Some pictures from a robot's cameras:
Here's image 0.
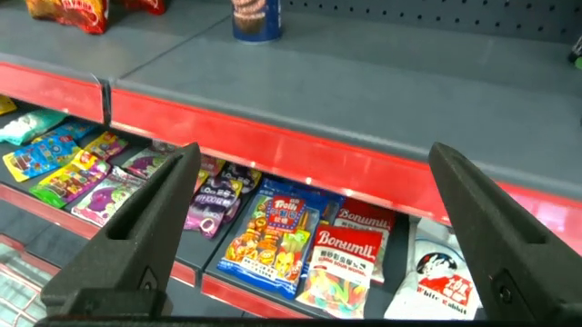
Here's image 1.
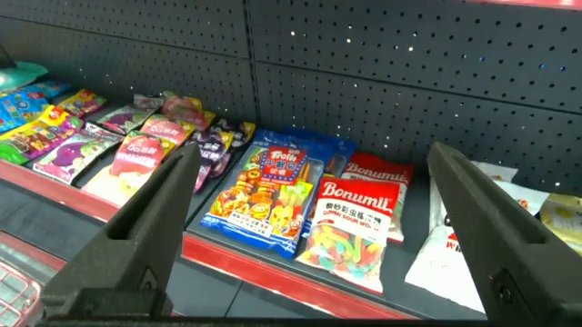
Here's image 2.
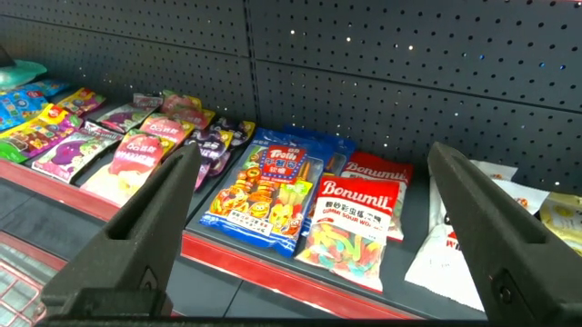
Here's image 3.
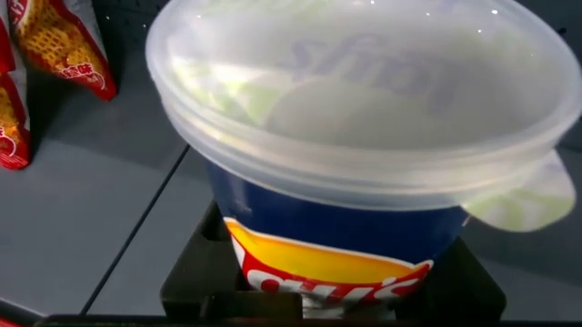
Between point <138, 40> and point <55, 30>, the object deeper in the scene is point <138, 40>.
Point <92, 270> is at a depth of 22.0 centimeters.
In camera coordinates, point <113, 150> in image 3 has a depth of 28.7 centimeters.
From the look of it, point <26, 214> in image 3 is 24.5 centimeters from the camera.
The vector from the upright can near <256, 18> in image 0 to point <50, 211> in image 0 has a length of 71.1 centimeters.
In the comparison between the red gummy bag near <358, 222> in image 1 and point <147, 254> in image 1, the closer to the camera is point <147, 254> in image 1.
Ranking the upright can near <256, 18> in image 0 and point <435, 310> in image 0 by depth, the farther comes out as point <435, 310> in image 0.
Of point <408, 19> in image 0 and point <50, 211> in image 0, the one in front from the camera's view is point <408, 19> in image 0.
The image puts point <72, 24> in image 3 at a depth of 29.0 centimeters.
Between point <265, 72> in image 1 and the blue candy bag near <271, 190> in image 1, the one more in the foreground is the blue candy bag near <271, 190> in image 1.
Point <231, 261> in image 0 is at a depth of 58.3 centimeters.
